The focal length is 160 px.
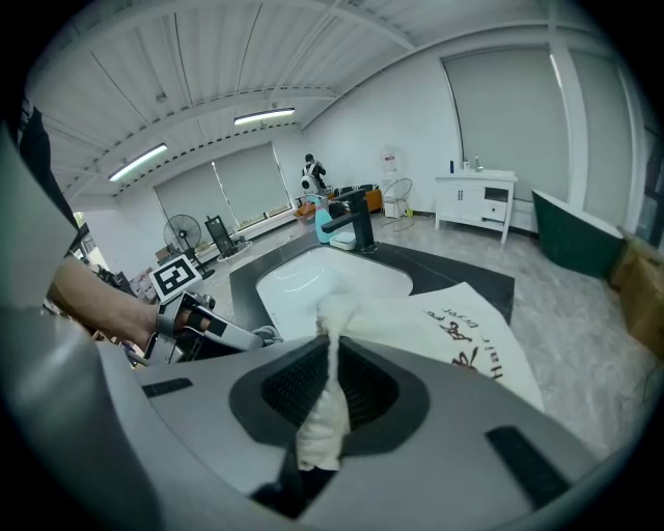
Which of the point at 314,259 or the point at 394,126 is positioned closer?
the point at 314,259

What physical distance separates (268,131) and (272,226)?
2833 mm

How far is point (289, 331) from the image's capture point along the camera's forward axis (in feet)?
0.967

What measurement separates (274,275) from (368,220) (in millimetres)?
368

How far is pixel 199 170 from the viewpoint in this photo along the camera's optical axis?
3079 mm

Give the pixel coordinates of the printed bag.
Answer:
[466,332]

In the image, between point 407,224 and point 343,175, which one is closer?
point 407,224

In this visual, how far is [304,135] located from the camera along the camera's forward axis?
400.5cm

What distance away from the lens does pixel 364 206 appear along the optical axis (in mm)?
424

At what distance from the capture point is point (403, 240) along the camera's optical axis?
2018 millimetres

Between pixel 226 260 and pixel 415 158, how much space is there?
3.374 meters

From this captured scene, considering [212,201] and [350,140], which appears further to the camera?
[212,201]

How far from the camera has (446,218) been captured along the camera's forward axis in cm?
183.0

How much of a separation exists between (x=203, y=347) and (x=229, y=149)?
5.128 metres

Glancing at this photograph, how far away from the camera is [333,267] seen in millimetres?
506

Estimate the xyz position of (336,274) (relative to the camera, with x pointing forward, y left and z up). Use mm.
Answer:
(475, -9, -35)

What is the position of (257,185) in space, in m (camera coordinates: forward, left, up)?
(4.030, 2.198, 2.250)

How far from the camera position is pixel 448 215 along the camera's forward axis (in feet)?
5.862
